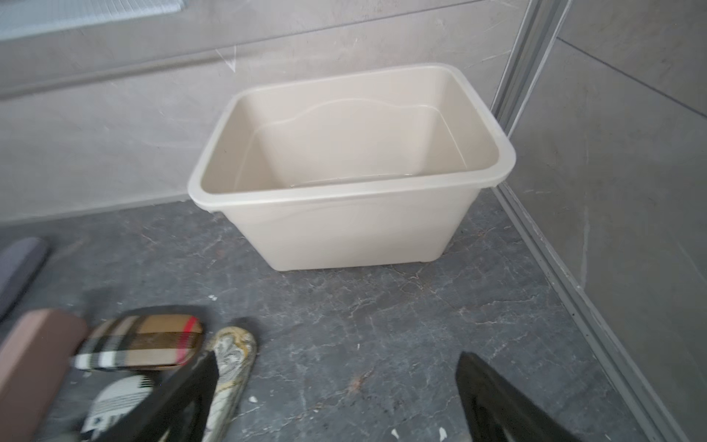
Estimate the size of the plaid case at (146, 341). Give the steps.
Real size: about 14.6 cm
Endpoints: (83, 343), (201, 341)
Size in pixels = sqrt((201 - 83)^2 + (343 - 341)^2) = 118 px
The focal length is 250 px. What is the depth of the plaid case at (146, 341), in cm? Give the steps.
Distance = focal length * real size / size in pixels = 250 * 14.6 / 118 = 30.9 cm
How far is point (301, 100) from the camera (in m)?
0.383
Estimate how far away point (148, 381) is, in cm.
28.5
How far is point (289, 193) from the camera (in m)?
0.225
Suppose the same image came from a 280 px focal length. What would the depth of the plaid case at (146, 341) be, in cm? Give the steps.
Distance = focal length * real size / size in pixels = 280 * 14.6 / 118 = 34.6 cm
